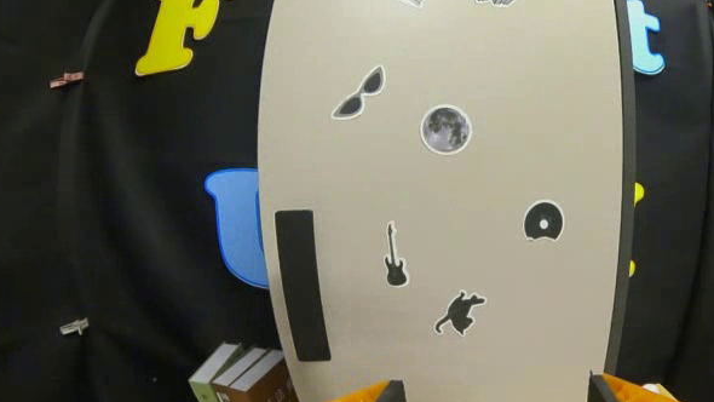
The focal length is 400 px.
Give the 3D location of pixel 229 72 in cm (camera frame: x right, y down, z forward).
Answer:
(-28.8, -29.9, 76.9)

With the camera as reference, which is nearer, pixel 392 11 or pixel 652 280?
pixel 392 11

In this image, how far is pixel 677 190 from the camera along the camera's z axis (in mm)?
908

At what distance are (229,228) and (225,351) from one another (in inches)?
10.50

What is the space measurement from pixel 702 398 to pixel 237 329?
144.8cm

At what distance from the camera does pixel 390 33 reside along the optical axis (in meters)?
0.261

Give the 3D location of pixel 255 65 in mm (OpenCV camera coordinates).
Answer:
(-228, -309, 763)

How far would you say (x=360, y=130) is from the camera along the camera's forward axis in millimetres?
269

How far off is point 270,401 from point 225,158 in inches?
20.39

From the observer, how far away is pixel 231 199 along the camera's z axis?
0.761m

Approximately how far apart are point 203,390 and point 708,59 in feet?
5.531

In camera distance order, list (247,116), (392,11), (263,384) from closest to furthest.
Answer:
(392,11) → (263,384) → (247,116)

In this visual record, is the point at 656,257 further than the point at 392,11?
Yes

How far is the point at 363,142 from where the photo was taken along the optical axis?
0.270 metres

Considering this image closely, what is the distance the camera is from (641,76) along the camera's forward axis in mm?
902

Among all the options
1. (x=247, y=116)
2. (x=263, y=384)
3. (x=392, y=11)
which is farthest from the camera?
(x=247, y=116)

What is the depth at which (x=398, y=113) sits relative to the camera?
26.8 centimetres

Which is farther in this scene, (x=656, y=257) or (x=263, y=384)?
(x=656, y=257)

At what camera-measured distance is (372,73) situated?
264 mm

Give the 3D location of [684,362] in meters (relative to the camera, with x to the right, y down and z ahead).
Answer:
(1.048, 0.648, 0.889)

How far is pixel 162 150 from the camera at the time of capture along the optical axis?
2.524 feet

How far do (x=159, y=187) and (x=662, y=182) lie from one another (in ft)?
4.339

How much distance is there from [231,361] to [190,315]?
216mm
